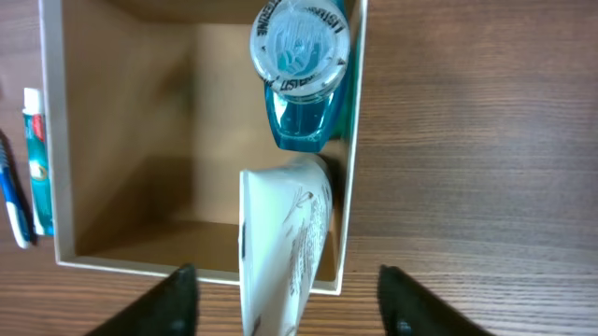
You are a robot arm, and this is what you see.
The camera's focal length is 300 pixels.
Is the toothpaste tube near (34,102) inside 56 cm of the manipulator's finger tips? Yes
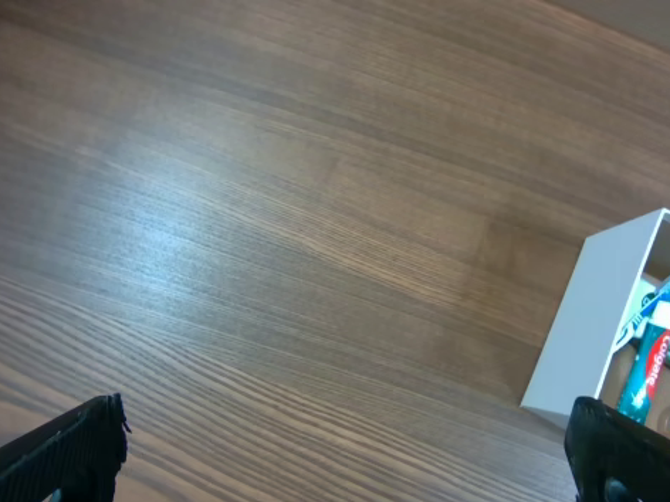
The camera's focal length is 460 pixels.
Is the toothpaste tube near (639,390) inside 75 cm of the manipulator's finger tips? Yes
